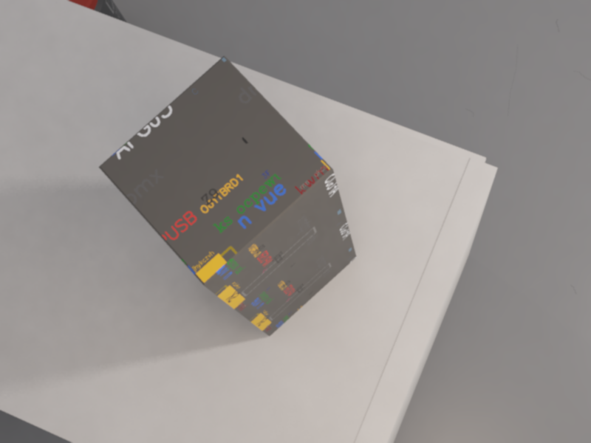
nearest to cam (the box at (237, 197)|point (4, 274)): the box at (237, 197)
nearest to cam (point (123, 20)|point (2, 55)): point (2, 55)
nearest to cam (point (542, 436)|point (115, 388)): point (115, 388)
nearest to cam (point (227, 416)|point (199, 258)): point (199, 258)
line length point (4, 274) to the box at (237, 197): 28.1 cm
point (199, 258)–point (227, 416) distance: 22.5 cm
